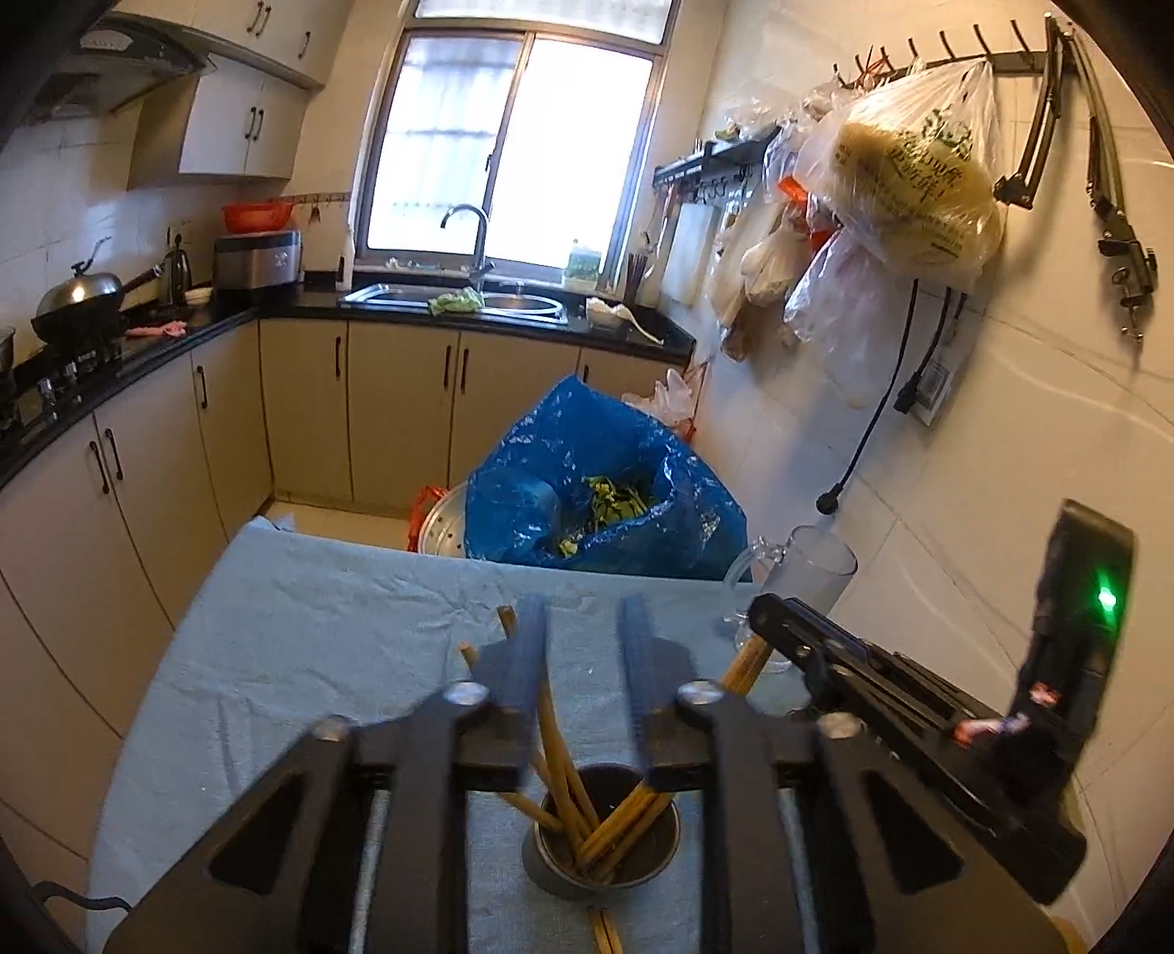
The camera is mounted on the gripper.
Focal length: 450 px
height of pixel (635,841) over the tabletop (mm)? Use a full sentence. Measured up from the tabletop, pixel (635,841) is at 78 mm.
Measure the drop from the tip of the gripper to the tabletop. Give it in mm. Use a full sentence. To bring its tips level with the tabletop, the hand must descend 255 mm.
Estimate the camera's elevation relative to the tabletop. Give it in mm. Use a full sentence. The lens's height over the tabletop is 352 mm.
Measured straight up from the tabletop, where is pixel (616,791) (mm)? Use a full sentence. Relative to the tabletop, the height of pixel (616,791) is 86 mm.
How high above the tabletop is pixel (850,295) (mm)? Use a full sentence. Relative to the tabletop, the height of pixel (850,295) is 390 mm.
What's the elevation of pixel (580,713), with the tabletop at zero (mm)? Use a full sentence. Measured up from the tabletop, pixel (580,713) is at 0 mm.
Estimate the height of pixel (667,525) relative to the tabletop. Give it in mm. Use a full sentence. Pixel (667,525) is 26 mm above the tabletop.
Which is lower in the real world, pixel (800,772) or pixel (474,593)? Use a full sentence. Of pixel (800,772) and pixel (474,593), pixel (474,593) is lower.
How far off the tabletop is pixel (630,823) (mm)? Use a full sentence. Pixel (630,823) is 87 mm above the tabletop.
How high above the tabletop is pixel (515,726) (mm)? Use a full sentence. Relative to the tabletop, the height of pixel (515,726) is 271 mm.
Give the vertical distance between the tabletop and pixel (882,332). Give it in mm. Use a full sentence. Pixel (882,332) is 361 mm above the tabletop.
